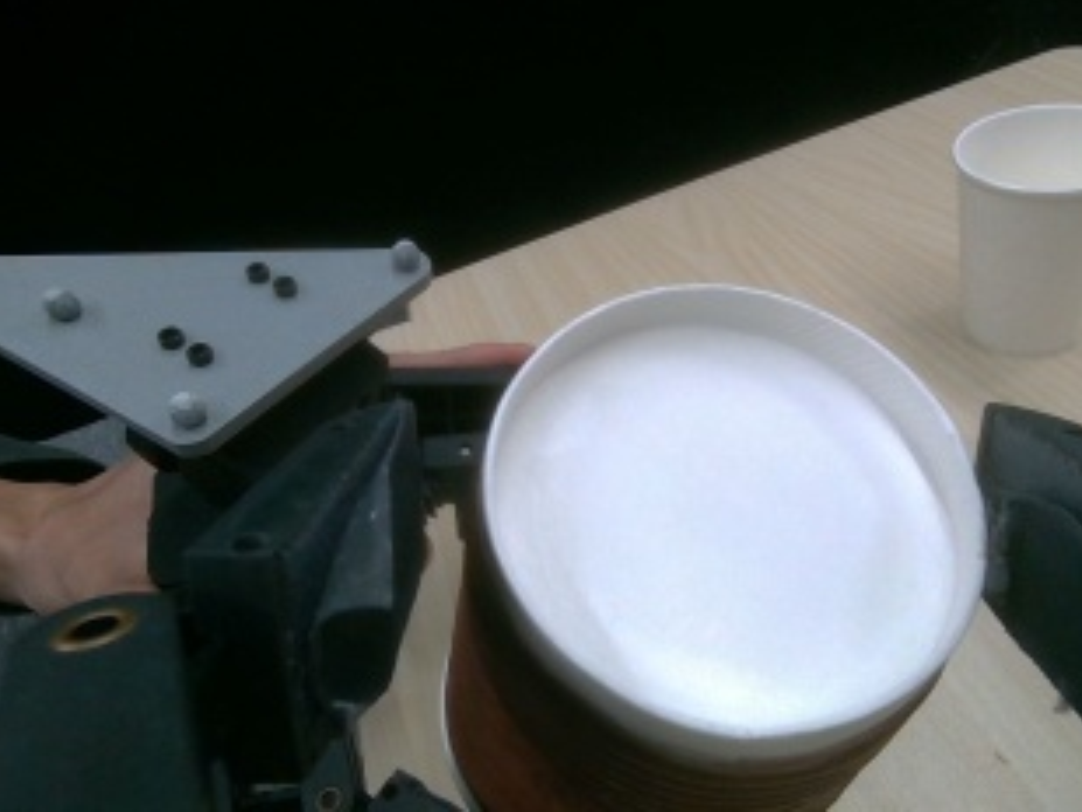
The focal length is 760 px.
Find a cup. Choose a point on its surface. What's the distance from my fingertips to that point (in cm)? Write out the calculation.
Where the fingertips would meet: at (682, 436), depth ~ 11.2 cm
Cup: at (1059, 159), depth ~ 33.2 cm
Ahead = object depth - fingertip depth = 33.2 - 11.2 = 22.0 cm
Right of the fingertips ~ 18.3 cm
Down from the fingertips ~ -10.9 cm
Distance = sqrt(ahead**2 + right**2 + down**2) = sqrt(22.0**2 + 18.3**2 + (-10.9)**2) = 30.6 cm
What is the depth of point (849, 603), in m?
0.095
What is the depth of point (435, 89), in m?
0.753
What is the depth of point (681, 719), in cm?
8.2
